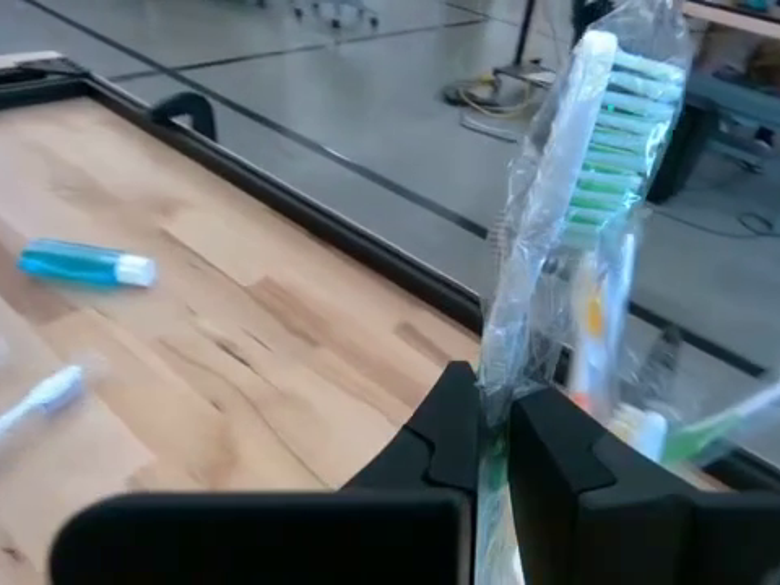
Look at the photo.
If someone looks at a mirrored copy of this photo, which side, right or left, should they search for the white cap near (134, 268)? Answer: right
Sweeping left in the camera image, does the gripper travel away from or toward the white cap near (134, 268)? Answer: toward
